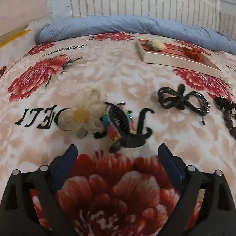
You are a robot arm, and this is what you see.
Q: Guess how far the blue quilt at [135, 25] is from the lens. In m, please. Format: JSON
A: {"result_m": 0.597}
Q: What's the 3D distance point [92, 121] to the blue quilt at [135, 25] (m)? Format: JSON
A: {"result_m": 0.825}
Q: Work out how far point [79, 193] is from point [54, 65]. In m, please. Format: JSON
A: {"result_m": 0.371}
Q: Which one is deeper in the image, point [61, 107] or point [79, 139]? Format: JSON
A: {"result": "point [61, 107]"}
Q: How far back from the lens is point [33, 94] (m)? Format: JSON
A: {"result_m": 0.221}
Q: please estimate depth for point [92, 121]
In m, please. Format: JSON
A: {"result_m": 0.139}
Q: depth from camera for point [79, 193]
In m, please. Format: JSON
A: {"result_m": 0.100}
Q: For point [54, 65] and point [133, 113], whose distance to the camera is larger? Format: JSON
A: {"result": "point [54, 65]"}
